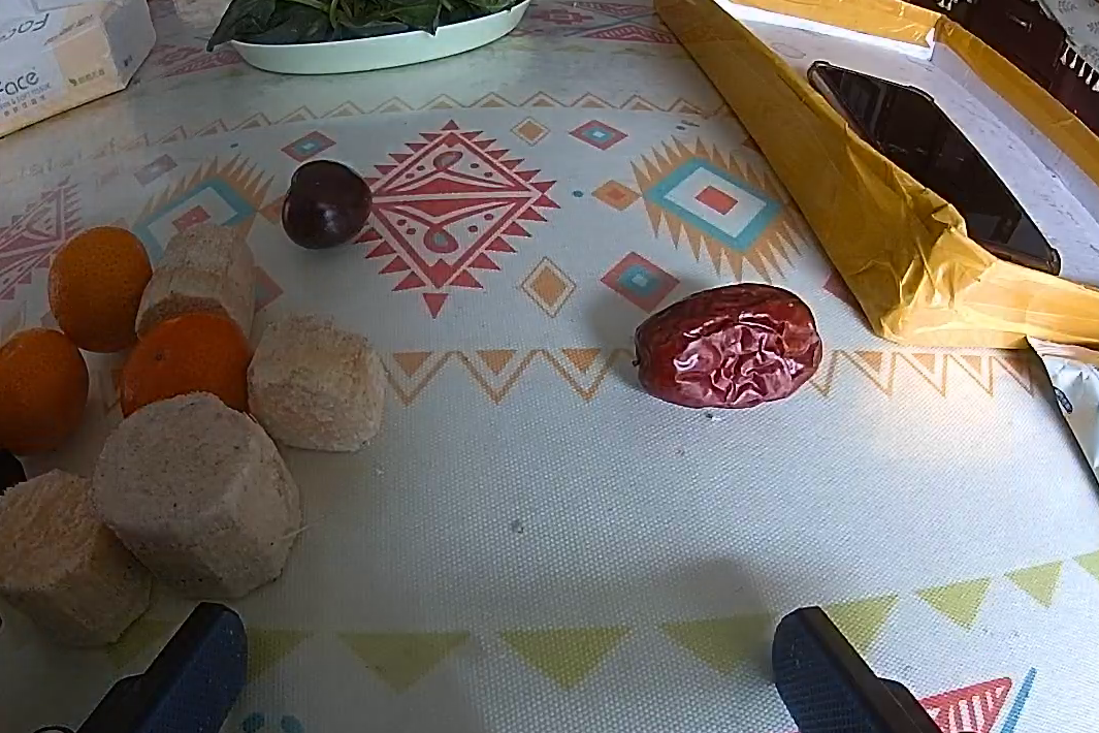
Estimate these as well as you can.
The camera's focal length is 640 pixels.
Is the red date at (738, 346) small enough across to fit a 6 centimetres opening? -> yes
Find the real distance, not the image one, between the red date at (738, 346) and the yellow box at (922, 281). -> Around 6.3 centimetres, point to point.
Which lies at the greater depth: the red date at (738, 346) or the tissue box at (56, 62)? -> The tissue box, I'd say.
